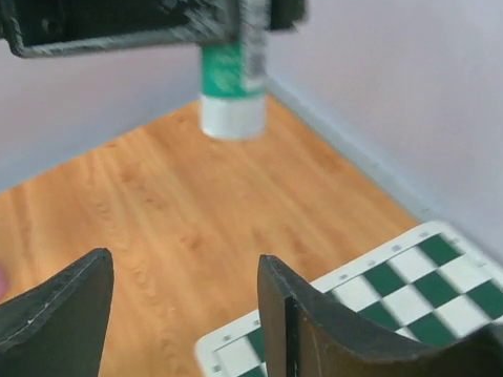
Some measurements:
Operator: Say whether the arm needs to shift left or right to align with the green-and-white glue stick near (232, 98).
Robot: right
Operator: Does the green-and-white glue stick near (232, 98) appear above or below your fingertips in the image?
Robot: above
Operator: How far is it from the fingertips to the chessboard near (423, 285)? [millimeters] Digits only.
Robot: 425
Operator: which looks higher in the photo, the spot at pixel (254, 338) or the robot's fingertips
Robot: the robot's fingertips
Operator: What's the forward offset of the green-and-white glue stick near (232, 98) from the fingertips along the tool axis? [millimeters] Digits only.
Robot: 21
